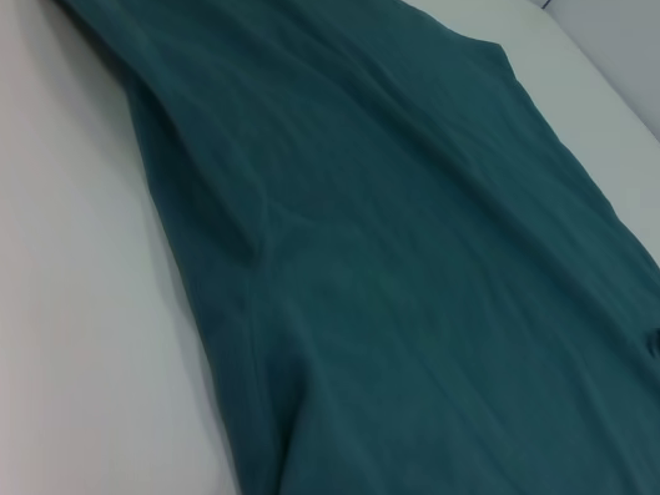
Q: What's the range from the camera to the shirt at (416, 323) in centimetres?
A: 35.4cm
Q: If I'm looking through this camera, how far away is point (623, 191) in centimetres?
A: 75.3cm
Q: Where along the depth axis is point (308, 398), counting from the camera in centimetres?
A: 25.8cm
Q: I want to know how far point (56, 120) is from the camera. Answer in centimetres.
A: 30.9cm
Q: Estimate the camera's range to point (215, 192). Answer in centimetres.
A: 30.7cm
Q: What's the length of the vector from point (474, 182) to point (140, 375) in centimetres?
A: 31.5cm
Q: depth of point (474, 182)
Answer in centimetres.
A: 50.4cm
